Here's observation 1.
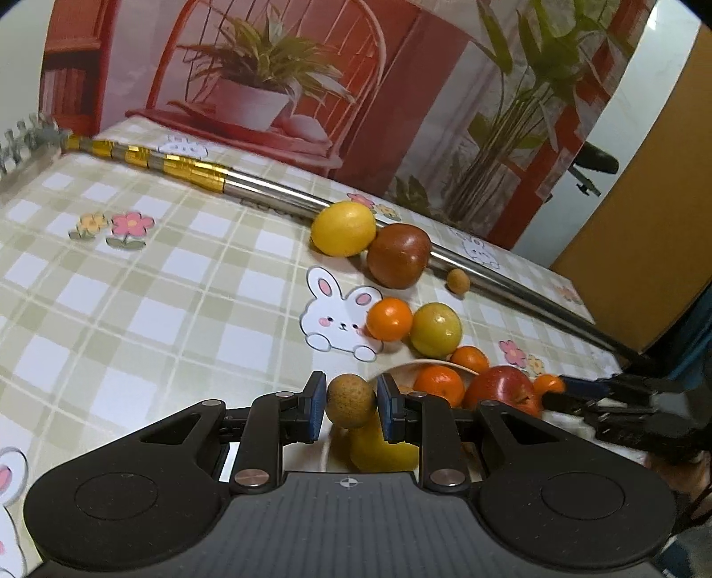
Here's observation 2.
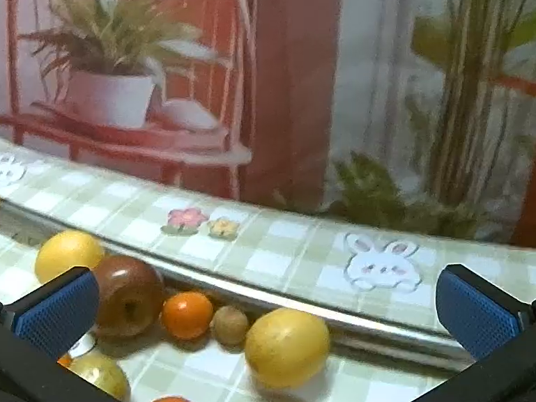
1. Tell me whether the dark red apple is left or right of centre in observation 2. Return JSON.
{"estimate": "left"}
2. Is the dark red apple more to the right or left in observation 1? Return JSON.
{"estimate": "right"}
